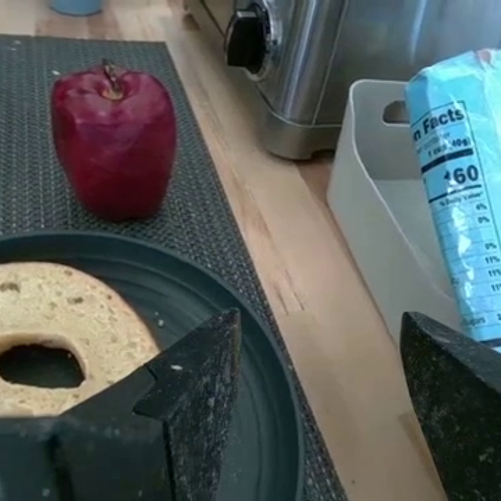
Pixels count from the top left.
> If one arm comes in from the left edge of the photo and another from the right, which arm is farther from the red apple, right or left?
right
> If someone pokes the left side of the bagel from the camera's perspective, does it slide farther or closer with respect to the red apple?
closer
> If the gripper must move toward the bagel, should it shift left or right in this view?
left
